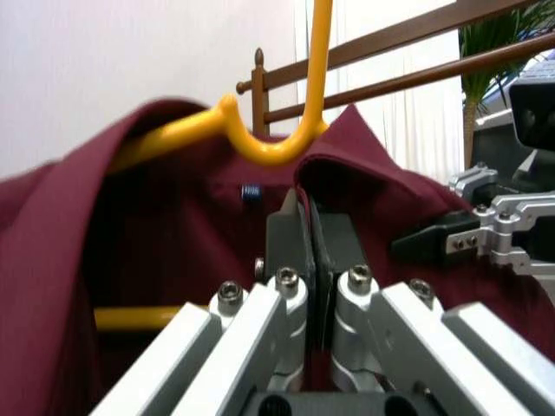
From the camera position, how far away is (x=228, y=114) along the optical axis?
0.15 m

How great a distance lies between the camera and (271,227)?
11.9cm

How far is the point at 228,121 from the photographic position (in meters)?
0.15

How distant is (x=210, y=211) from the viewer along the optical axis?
17.5cm

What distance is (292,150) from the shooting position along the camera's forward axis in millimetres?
151
